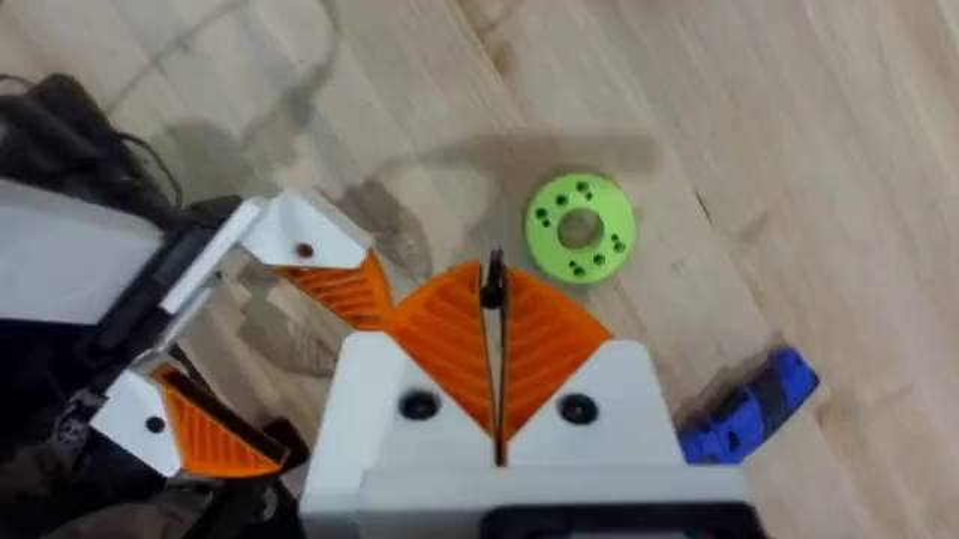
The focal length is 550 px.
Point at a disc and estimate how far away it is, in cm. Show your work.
Pixel: (579, 226)
Endpoints: (579, 172), (579, 282)
Size in pixels = 282 - 172 = 110 px
Physical size ≈ 8.9 cm
Distance from the camera = focal length * physical size / size in pixels = 550 * 8.9 / 110 = 44.5 cm
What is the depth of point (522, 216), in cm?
45.6
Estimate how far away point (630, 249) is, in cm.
44.4
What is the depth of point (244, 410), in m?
0.492
